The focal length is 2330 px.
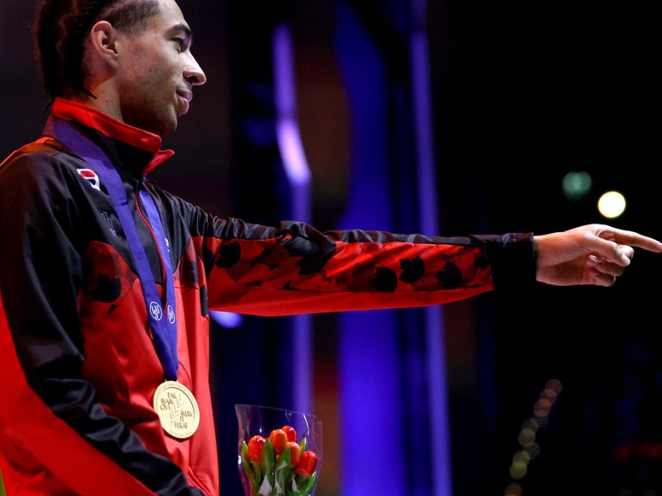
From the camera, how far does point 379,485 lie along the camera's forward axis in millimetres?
10263

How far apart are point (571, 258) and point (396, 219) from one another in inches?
256

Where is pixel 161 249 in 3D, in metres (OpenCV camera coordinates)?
(-0.26, 0.00, 3.51)

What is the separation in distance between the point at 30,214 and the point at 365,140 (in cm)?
765

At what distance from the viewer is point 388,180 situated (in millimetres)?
10697

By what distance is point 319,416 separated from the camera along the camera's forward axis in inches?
391

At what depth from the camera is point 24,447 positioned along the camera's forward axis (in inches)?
120

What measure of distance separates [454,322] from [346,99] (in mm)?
1249

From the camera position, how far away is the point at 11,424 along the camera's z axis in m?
2.98

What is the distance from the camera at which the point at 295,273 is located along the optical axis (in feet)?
13.6

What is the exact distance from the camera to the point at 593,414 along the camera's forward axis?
1891cm

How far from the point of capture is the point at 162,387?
3.25m

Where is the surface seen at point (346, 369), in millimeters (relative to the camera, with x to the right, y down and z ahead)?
(70, 539, 10292)

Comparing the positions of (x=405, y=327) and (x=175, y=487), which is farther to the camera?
(x=405, y=327)

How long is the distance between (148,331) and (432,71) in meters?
8.01

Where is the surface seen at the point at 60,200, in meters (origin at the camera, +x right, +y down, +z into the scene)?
(-0.37, -0.07, 3.21)

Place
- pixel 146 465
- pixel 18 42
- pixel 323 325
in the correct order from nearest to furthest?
pixel 146 465 → pixel 18 42 → pixel 323 325

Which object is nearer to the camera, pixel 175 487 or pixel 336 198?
pixel 175 487

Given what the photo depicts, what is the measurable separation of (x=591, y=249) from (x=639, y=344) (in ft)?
52.6

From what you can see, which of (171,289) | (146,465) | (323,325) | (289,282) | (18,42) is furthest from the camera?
(323,325)

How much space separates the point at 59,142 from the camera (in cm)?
350

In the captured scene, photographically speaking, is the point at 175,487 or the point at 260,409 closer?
the point at 175,487

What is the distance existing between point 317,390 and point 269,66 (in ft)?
4.64
